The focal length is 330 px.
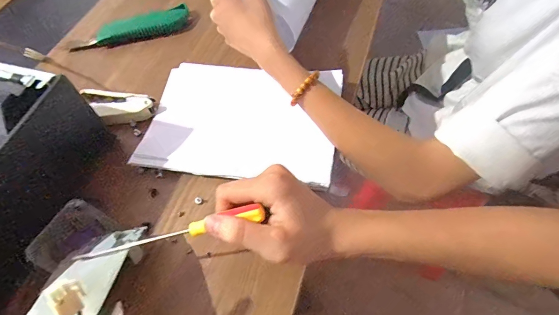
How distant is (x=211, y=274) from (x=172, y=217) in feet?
0.243

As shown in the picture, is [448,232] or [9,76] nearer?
[448,232]

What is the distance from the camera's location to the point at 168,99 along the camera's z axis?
407 millimetres

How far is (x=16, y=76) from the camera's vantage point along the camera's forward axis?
30.7 cm

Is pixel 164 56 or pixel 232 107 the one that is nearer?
pixel 232 107

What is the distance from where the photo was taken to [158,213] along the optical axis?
33.6 cm

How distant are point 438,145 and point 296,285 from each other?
183 millimetres

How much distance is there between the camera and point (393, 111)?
0.670 metres

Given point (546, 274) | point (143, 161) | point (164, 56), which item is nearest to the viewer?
point (546, 274)

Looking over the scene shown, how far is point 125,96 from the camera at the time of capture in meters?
0.399

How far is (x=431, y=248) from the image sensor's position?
0.864 ft

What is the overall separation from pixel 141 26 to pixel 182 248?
13.31 inches

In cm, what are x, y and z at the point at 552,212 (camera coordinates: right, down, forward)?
(21.4, 4.3, 25.7)

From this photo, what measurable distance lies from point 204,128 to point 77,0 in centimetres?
70.9

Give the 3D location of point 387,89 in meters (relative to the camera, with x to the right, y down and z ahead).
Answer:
(0.218, -0.138, 0.664)

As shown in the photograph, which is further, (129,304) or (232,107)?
(232,107)

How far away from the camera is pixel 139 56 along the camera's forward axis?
1.576 ft

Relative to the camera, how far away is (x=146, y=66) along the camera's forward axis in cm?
47.5

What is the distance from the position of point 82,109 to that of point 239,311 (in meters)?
0.247

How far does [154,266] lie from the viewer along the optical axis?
1.025ft

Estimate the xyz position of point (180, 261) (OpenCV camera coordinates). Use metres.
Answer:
(-0.097, 0.102, 0.321)

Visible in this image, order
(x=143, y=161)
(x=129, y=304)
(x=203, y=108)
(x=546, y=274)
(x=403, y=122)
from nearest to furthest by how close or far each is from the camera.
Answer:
(x=546, y=274) < (x=129, y=304) < (x=143, y=161) < (x=203, y=108) < (x=403, y=122)
